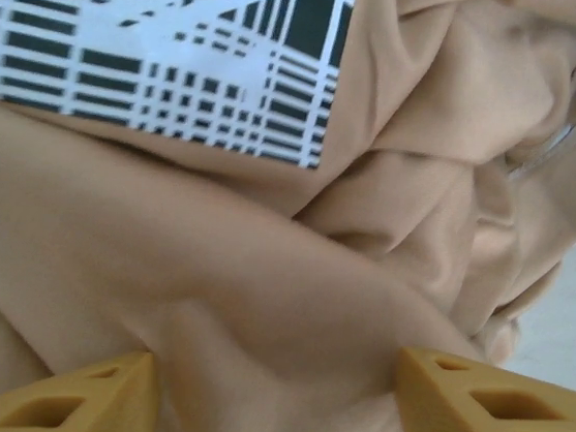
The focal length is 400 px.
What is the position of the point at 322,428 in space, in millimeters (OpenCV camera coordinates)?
(8, 49, 92)

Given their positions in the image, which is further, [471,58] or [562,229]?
[562,229]

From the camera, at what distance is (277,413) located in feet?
0.287

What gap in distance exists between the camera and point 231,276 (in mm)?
81

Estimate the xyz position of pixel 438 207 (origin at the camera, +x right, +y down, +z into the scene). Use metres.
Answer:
(0.042, -0.002, 0.113)

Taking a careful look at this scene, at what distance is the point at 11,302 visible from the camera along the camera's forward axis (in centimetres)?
7.5

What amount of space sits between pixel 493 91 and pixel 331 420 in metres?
0.092

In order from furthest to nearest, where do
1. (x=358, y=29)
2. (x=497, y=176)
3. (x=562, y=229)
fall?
1. (x=562, y=229)
2. (x=497, y=176)
3. (x=358, y=29)

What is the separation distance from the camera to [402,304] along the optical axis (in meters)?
0.093

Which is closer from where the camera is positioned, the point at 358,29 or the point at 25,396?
the point at 25,396

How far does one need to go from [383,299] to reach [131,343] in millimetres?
55

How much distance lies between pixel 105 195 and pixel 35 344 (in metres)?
0.034

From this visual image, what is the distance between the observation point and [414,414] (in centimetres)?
8.4

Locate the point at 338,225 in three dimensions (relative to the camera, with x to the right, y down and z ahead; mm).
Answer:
(13, 2, 103)

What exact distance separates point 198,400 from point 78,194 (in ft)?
0.160

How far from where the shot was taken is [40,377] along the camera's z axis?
0.271ft

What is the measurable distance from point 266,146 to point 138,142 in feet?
0.086

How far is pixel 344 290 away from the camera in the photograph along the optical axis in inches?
3.48

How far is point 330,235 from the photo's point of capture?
4.09 inches

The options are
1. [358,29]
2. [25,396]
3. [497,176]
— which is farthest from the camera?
[497,176]

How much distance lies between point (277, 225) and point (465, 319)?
0.277 ft

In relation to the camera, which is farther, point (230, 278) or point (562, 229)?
point (562, 229)

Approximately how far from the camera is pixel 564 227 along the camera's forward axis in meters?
0.182
